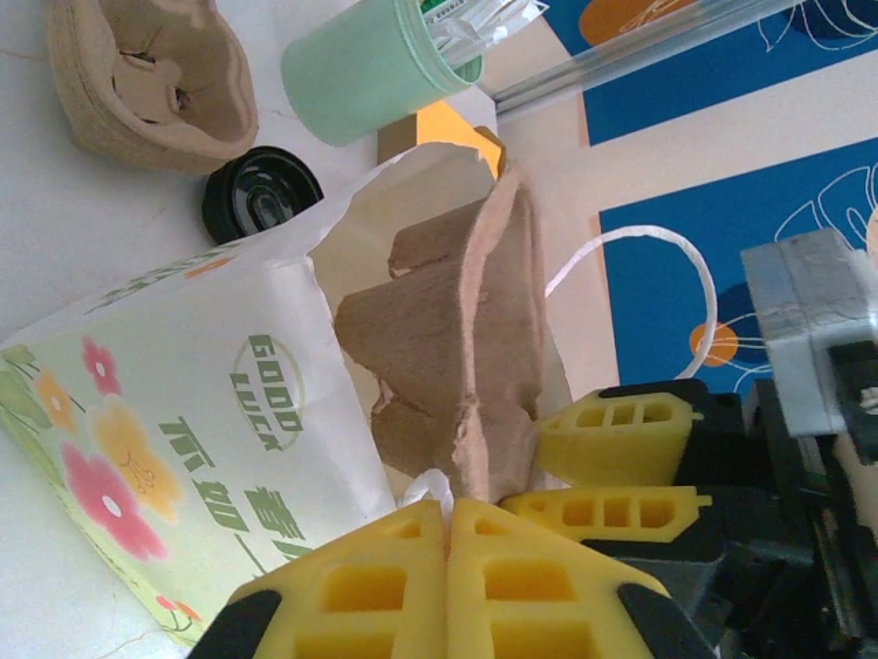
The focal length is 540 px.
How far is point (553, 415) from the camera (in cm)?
21.2
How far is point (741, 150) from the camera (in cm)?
74.3
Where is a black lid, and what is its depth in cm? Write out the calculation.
Location: (266, 186)
Edge pixels: (204, 222), (304, 164)
Apparent span = sqrt((304 - 204)^2 + (222 - 164)^2) = 116 px
Actual span ≈ 9.0 cm
Depth = focal length * actual span / apparent span = 540 * 9.0 / 116 = 41.9 cm
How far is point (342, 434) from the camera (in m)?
0.133
